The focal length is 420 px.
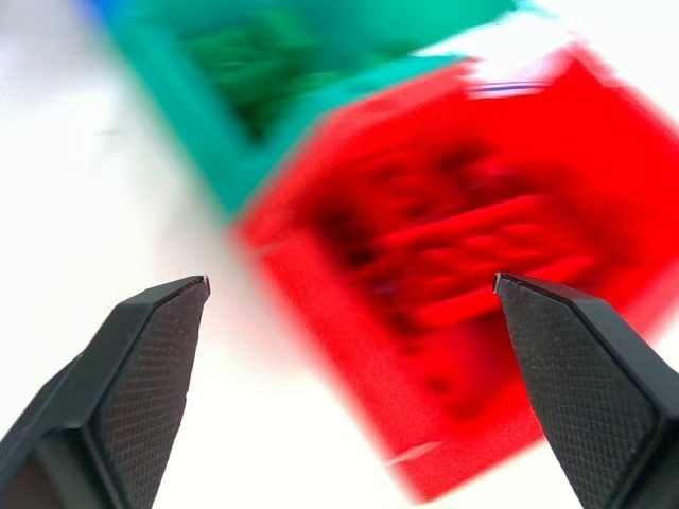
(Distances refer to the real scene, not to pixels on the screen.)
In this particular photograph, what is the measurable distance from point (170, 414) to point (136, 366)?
18 millimetres

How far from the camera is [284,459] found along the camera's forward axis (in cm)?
16.2

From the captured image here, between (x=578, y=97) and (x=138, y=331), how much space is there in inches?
8.14

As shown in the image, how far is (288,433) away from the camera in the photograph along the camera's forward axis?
164 millimetres

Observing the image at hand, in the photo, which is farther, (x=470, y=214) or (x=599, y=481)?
(x=470, y=214)

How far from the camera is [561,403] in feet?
0.25

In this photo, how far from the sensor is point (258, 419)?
0.17 meters

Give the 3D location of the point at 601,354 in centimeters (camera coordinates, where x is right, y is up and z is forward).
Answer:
(4.2, -1.6, 6.6)

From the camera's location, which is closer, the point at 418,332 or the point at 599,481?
the point at 599,481

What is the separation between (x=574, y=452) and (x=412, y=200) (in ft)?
0.39

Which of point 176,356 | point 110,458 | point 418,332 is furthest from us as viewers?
point 418,332

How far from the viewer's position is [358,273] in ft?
0.54

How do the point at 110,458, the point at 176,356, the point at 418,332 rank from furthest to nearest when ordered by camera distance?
1. the point at 418,332
2. the point at 176,356
3. the point at 110,458

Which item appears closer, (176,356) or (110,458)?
(110,458)

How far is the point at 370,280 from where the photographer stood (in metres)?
0.17

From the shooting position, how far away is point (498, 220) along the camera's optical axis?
0.18 m

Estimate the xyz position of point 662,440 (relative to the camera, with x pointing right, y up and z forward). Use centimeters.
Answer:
(4.4, -2.5, 5.6)

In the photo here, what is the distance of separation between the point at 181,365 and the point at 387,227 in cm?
10.6

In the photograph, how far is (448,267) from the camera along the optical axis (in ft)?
0.54

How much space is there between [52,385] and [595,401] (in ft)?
0.28

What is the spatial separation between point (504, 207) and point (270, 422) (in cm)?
13.2

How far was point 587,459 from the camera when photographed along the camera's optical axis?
0.224ft

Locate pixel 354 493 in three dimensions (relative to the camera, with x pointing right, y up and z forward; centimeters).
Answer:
(0.8, -8.9, 15.3)
